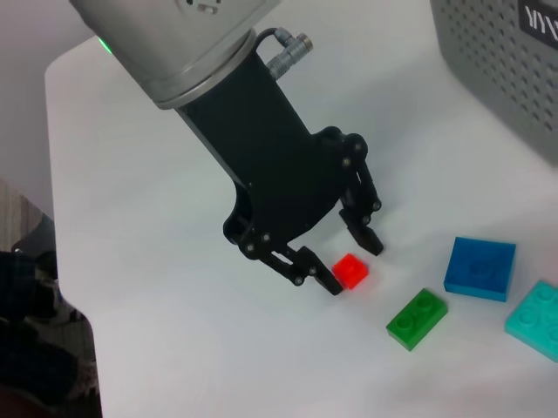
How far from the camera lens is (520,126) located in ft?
1.056

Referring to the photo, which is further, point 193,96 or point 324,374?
point 324,374

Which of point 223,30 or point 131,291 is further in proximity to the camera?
point 131,291

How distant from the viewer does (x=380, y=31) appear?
0.460 m

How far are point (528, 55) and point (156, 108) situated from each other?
0.351 meters

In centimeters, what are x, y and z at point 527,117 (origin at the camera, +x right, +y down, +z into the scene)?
(14.0, -5.4, 30.8)

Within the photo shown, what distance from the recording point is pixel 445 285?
28.9 cm

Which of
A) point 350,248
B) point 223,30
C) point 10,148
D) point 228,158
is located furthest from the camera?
point 10,148

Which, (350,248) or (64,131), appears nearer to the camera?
(350,248)

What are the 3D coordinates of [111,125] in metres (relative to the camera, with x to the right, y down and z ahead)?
(-0.173, -0.085, 0.530)

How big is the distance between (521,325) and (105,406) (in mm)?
250

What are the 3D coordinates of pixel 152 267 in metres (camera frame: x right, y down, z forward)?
(-0.098, 0.042, 0.392)

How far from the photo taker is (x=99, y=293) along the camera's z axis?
1.299 feet

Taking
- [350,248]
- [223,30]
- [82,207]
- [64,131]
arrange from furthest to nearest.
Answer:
[64,131] → [82,207] → [350,248] → [223,30]

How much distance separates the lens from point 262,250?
27.1cm

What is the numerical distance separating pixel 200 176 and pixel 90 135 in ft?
0.549

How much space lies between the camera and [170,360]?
338 millimetres

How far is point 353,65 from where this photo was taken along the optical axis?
44.6cm

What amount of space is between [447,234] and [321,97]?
17.4 centimetres

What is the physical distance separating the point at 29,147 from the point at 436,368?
0.677m

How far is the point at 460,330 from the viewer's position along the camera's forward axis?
282mm

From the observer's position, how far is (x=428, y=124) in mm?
376

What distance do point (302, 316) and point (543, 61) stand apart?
0.625 feet
